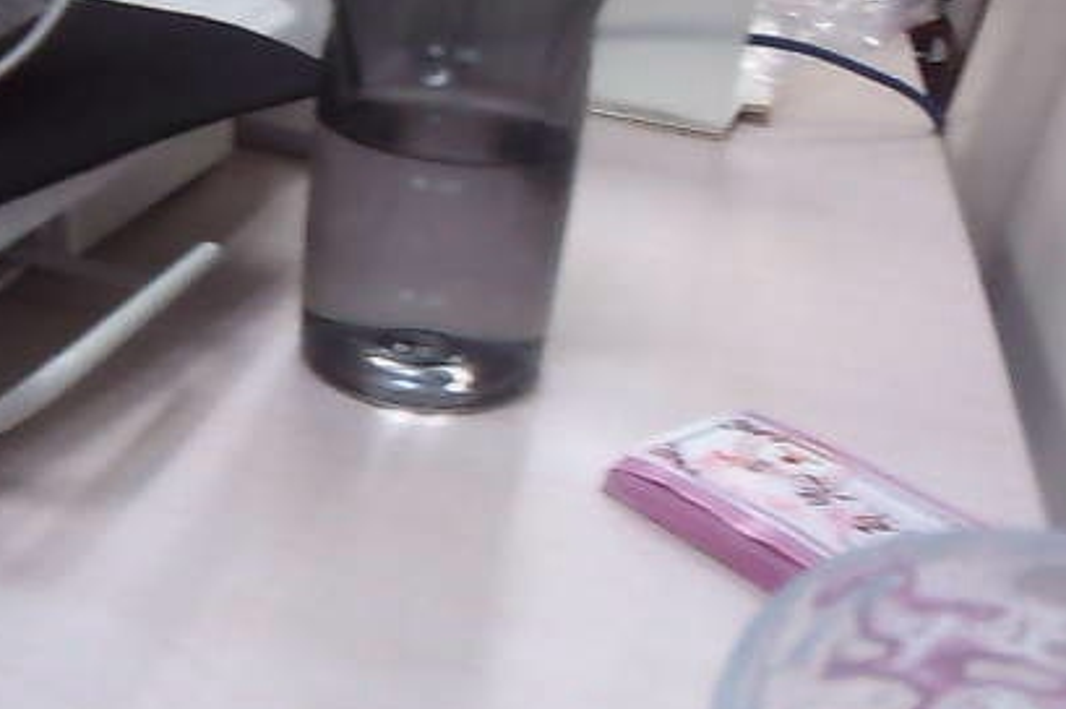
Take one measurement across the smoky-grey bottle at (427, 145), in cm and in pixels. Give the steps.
Real span: about 6.4 cm
Edges: (318, 139), (576, 154)
Apparent span = sqrt((576 - 318)^2 + (154 - 139)^2) = 258 px
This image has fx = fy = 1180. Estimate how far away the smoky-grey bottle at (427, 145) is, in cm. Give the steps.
Depth = focal length * real span / apparent span = 1180 * 6.4 / 258 = 29.3 cm
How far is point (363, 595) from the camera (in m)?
0.249
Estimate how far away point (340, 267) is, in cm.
30.4
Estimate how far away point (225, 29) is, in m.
0.378
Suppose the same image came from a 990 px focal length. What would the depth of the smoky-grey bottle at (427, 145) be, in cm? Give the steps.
Depth = focal length * real span / apparent span = 990 * 6.4 / 258 = 24.6 cm
